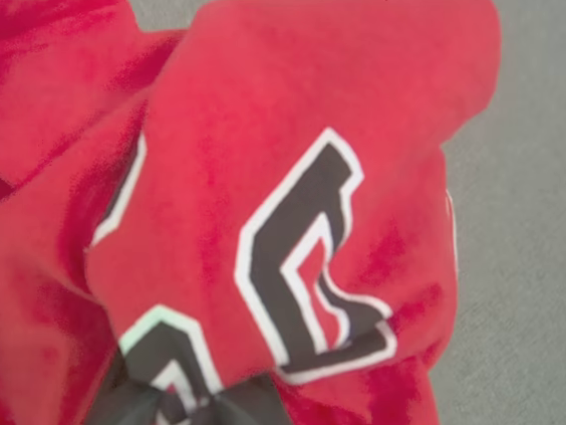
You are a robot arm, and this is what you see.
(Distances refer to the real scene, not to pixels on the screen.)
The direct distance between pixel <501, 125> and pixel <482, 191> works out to 4.4 cm.
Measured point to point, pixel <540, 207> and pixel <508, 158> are 3.7 cm apart.
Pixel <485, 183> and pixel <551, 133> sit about 6.5 cm from each other.
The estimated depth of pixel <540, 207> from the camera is 32.2 cm.
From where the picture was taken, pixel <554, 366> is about 32.0 cm away.
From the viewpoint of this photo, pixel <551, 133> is 33.3 cm away.
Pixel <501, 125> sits 31.6 cm from the camera.
